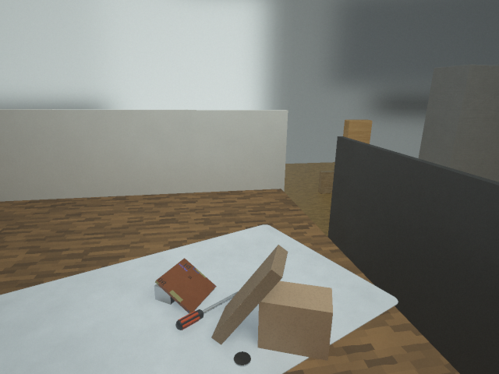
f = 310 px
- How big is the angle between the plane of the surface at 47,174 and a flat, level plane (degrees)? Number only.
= 90
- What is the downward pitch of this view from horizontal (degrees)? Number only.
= 17
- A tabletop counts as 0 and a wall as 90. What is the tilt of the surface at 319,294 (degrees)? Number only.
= 0
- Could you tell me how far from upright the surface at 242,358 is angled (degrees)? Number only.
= 90
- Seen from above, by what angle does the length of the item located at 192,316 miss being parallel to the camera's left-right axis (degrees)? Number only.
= 43
